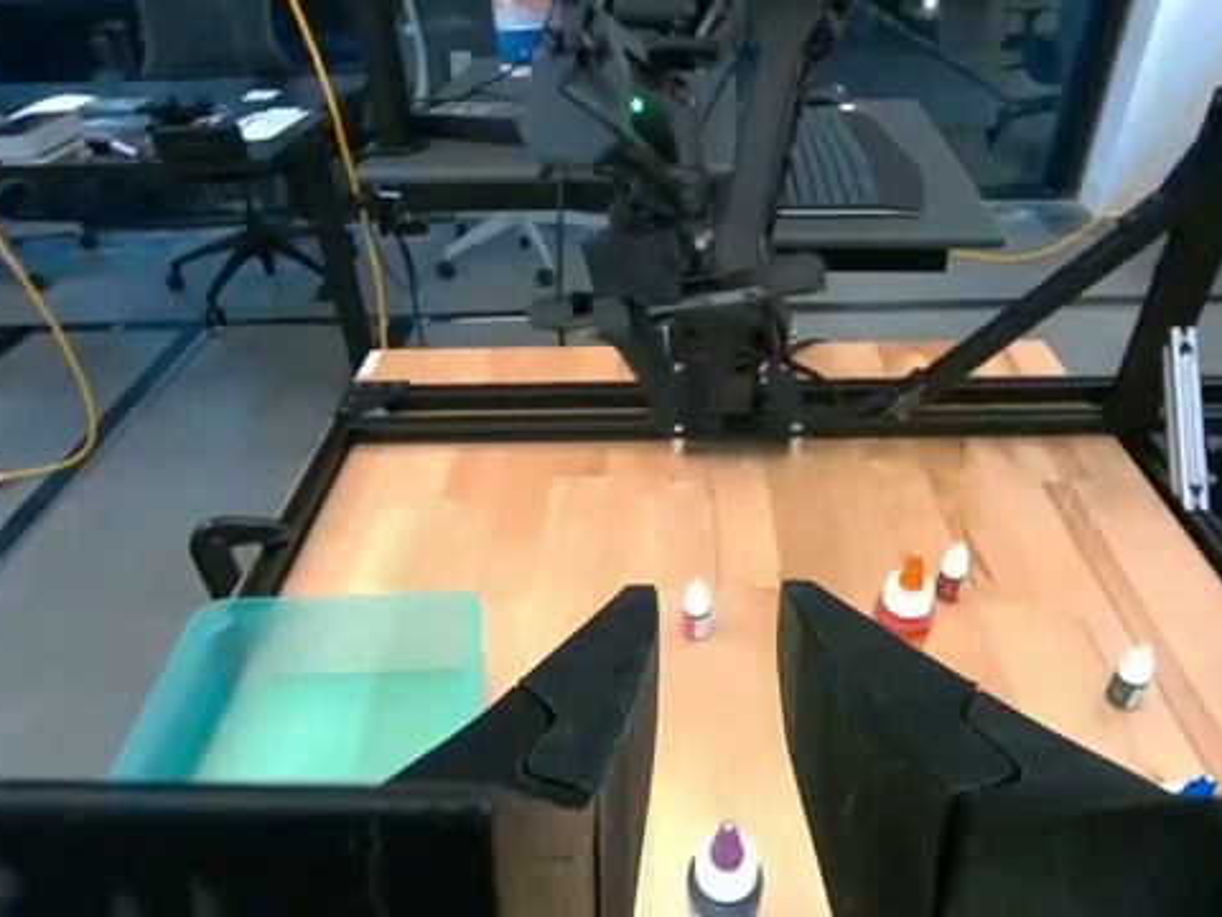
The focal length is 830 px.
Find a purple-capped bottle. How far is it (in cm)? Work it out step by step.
Location: (726, 869)
Opposite edges: (691, 868), (759, 868)
Size in pixels = 759 − 691 = 68 px
Actual size ≈ 3.0 cm
Distance from the camera = focal length × actual size / size in pixels = 830 × 3.0 / 68 = 36.6 cm
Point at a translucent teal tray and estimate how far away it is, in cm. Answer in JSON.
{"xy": [314, 689], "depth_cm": 55.5}
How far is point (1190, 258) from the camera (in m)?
0.65
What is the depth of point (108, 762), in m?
1.46
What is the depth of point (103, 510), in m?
2.03
